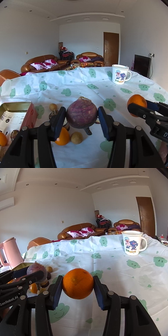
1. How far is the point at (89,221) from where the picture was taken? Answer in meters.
4.04 m
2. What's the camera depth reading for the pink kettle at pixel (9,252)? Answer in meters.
0.36 m
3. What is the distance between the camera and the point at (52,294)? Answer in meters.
0.07 m
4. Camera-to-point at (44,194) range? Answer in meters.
2.16 m
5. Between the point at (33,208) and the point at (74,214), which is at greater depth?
the point at (74,214)
